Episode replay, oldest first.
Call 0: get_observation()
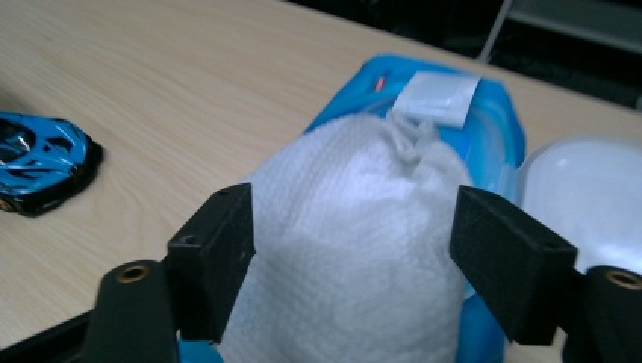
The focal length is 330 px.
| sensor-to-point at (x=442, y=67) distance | 7.9 in. |
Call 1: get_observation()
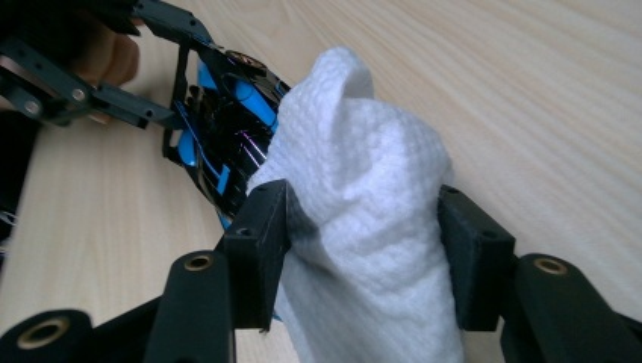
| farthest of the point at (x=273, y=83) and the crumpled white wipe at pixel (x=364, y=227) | The point at (x=273, y=83). |
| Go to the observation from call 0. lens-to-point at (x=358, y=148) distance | 5.7 in. |
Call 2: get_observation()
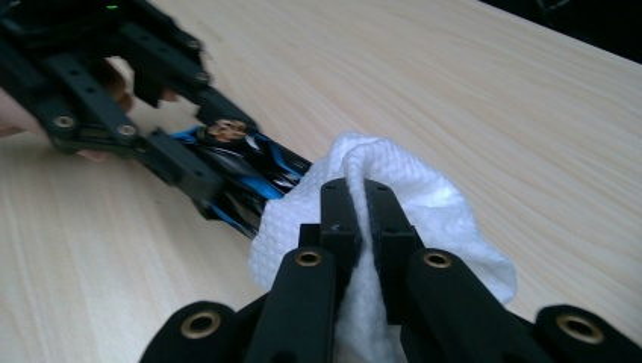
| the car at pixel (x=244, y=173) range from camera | 6.3 in. |
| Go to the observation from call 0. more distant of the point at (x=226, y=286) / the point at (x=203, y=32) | The point at (x=203, y=32). |
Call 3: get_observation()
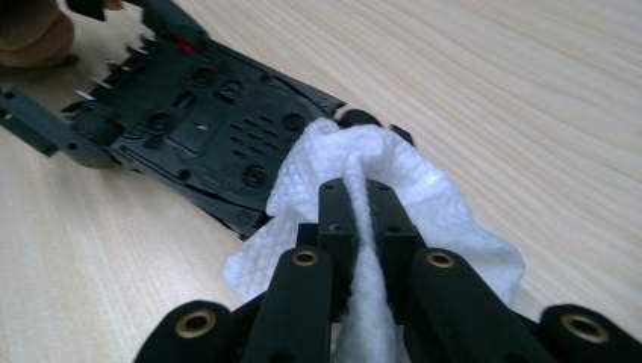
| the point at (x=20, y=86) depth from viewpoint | 8.1 in. |
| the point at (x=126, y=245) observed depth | 5.6 in. |
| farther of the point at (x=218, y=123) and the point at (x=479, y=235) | The point at (x=218, y=123). |
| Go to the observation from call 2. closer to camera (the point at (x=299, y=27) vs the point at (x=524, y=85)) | The point at (x=524, y=85). |
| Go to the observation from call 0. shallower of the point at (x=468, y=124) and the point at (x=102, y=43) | The point at (x=468, y=124). |
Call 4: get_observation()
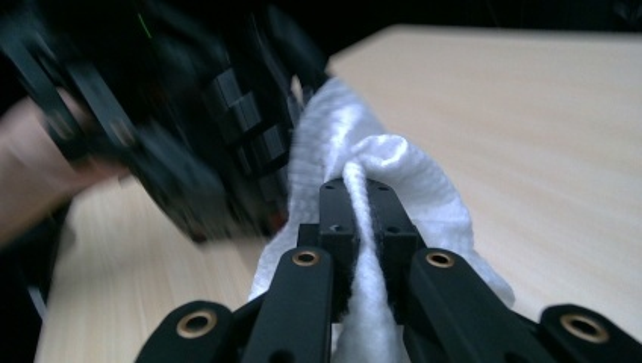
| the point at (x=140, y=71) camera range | 6.5 in. |
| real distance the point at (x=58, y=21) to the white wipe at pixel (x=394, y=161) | 6.1 in. |
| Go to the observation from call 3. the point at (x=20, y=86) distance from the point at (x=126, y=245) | 6.0 in. |
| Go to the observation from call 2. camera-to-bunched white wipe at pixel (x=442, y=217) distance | 4.0 in. |
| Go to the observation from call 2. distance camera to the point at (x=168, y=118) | 10.4 in. |
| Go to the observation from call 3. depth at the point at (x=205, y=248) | 5.4 in. |
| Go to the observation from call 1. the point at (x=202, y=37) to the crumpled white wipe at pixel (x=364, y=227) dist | 5.3 in. |
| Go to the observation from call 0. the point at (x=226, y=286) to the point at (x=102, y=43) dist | 15.7 in. |
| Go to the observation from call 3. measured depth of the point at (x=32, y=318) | 5.0 in. |
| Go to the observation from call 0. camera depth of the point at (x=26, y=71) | 12.4 in. |
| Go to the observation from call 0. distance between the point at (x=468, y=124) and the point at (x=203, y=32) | 13.2 in. |
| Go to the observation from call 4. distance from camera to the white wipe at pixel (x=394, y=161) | 4.7 in. |
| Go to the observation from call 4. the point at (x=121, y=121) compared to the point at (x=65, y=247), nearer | The point at (x=121, y=121). |
